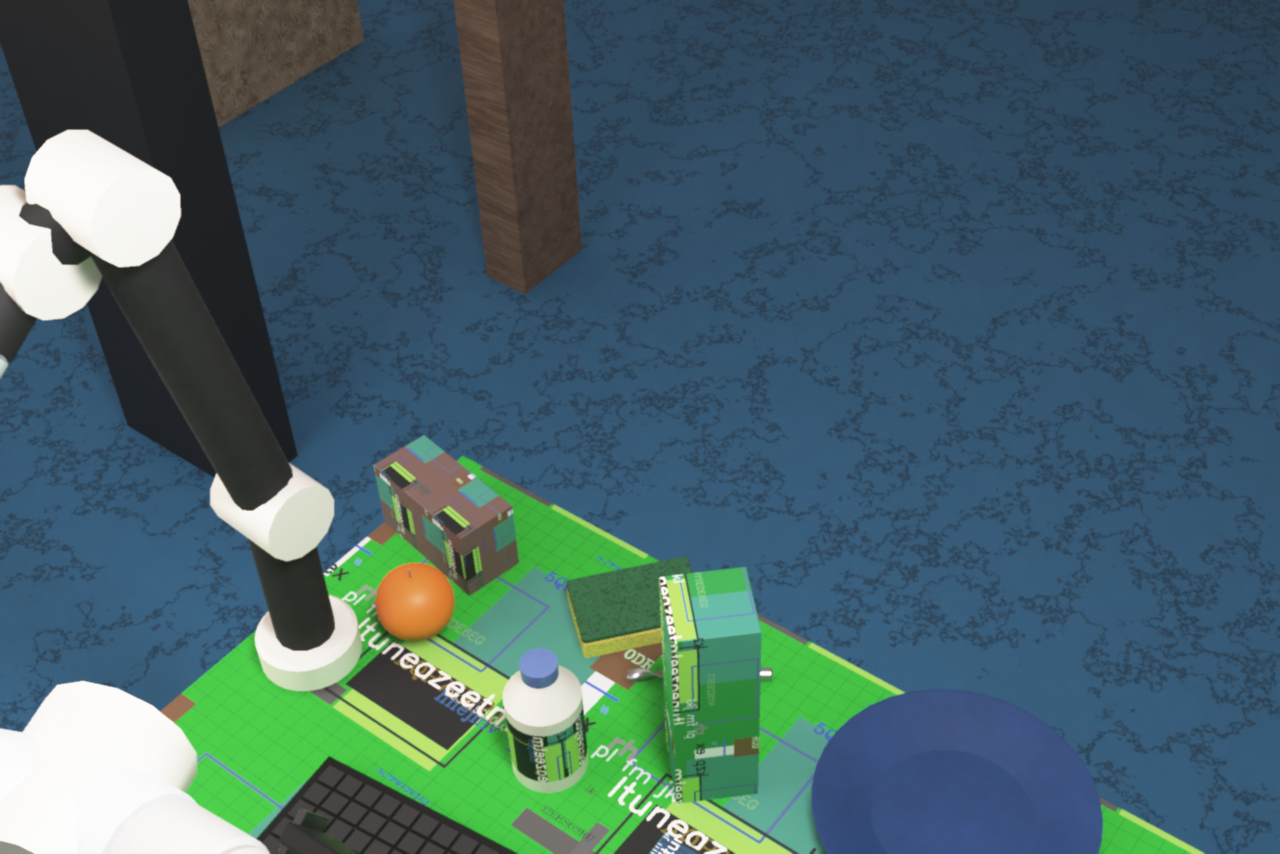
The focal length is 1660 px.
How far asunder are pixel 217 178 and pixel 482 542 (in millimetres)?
1065

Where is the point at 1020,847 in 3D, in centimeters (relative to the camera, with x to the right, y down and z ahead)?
(29.6, 32.7, 129.1)

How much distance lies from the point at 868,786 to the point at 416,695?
392 millimetres

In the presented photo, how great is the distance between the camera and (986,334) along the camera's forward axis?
2.892 meters

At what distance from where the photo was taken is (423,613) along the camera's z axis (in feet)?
4.697

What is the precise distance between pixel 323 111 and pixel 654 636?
2329 millimetres

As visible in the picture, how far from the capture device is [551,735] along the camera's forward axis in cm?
129.8

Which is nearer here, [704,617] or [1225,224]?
[704,617]

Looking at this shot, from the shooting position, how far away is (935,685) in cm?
233.2

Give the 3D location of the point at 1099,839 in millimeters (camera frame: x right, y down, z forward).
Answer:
(353, 317, 1272)

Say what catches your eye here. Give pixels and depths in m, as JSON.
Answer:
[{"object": "sponge", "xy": [620, 606], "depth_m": 1.458}, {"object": "box", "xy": [447, 514], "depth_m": 1.479}]

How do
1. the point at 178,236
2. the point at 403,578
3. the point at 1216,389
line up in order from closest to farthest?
the point at 403,578
the point at 178,236
the point at 1216,389

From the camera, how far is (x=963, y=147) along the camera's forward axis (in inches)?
130.82

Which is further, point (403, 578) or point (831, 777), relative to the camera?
point (403, 578)

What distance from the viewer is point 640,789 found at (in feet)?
4.423

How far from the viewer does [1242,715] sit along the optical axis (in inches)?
89.59

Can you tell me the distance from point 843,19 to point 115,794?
3104mm

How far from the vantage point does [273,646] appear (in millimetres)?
1428
